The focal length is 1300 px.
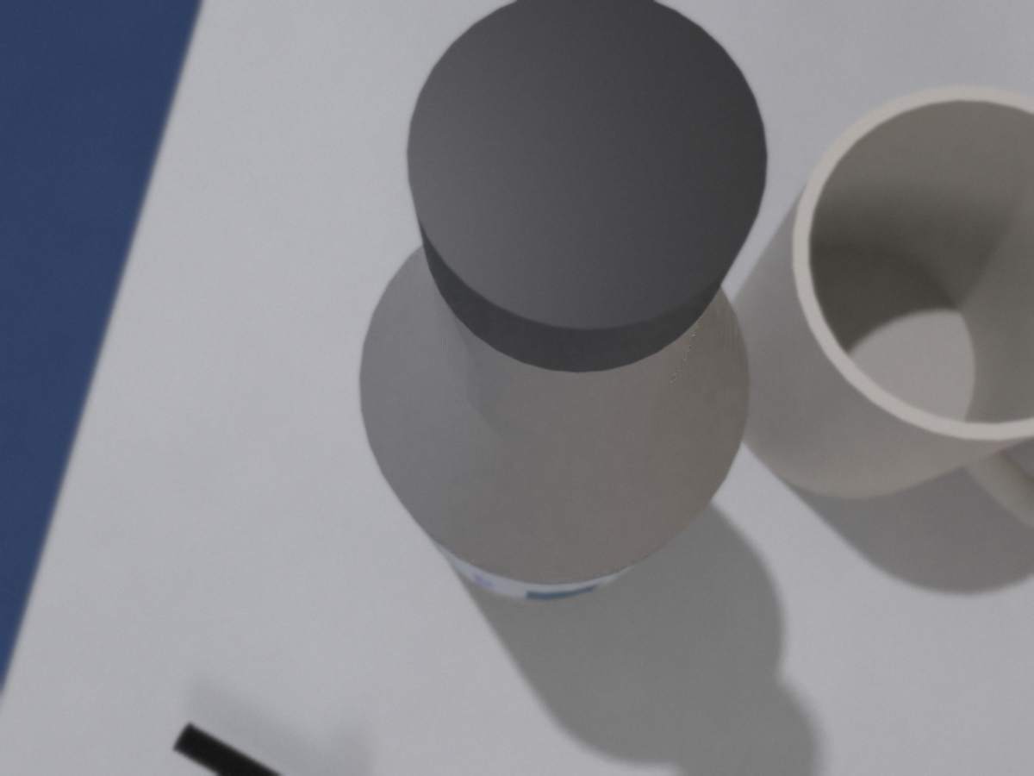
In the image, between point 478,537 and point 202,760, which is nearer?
point 478,537

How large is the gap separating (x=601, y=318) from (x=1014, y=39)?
300 mm

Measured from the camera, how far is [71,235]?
3.406 ft

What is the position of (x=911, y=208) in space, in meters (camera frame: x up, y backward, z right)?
(0.043, -0.311, 0.094)

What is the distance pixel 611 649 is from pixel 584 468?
6.80 inches

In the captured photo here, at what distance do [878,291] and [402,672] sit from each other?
0.517 ft

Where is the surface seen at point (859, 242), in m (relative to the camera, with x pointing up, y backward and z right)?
(0.038, -0.340, 0.090)

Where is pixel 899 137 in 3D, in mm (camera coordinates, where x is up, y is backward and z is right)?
(52, -267, 79)

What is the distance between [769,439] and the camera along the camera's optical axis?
0.313 m

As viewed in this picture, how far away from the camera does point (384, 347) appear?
0.185m

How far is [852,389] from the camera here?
0.795ft

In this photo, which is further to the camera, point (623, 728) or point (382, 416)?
point (623, 728)

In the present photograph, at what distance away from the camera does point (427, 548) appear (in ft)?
1.086

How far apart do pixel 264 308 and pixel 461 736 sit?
0.400 ft

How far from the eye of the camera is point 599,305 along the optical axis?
105mm

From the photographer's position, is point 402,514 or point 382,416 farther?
point 402,514

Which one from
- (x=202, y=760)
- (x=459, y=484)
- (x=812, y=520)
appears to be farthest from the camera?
(x=812, y=520)

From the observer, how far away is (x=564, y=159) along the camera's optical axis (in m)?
0.107

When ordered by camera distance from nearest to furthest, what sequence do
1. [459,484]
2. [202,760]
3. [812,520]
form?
[459,484] < [202,760] < [812,520]

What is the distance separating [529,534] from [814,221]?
159mm

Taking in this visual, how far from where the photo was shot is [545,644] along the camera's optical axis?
0.326 metres

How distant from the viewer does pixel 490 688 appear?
1.064 ft

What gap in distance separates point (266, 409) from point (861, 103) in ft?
0.593
